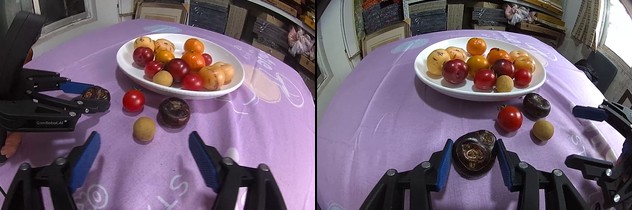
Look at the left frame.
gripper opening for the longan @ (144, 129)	0.025 metres
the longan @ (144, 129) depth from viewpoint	0.147 metres
